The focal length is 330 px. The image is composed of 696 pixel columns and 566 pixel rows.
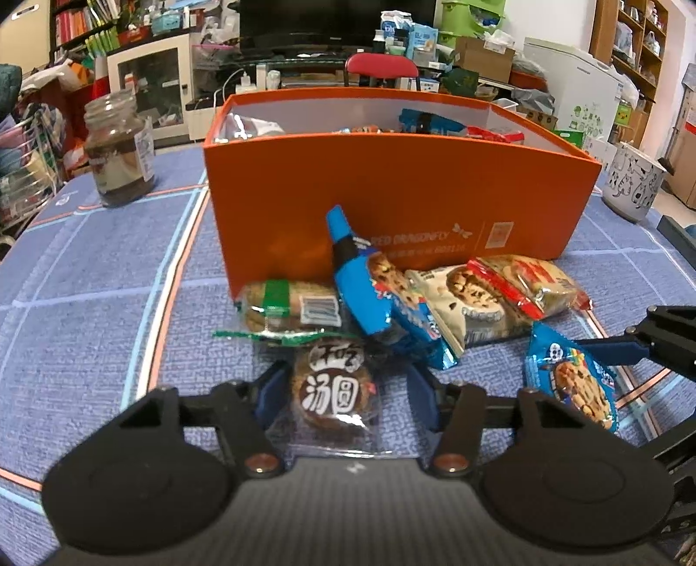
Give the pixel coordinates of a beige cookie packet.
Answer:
(466, 301)

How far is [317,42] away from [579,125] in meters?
1.579

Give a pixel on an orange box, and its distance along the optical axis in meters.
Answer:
(392, 183), 0.167 meters

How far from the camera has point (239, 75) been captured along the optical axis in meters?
1.208

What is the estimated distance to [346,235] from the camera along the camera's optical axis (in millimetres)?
153

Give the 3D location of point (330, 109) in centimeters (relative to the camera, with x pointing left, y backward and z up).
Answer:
(2.8, -27.8, 17.2)

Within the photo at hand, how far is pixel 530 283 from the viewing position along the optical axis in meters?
0.175

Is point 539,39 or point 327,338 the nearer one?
point 327,338

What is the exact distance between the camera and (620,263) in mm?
281

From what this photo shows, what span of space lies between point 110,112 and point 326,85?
4.186 ft

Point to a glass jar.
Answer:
(119, 153)

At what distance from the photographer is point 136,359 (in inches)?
6.35

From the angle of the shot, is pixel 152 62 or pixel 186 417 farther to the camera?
pixel 152 62

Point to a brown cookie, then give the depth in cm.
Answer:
[333,390], 13.3 cm

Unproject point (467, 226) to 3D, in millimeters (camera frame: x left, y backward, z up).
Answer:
(-72, -204, 41)

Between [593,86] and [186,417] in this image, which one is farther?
[593,86]

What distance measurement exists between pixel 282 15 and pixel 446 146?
1728 millimetres

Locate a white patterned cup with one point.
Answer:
[633, 183]

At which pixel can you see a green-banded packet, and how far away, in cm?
(287,305), 14.6 cm

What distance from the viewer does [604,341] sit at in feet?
0.511

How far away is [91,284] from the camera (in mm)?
201

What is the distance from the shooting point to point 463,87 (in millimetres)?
1256

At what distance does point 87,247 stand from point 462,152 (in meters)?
0.335
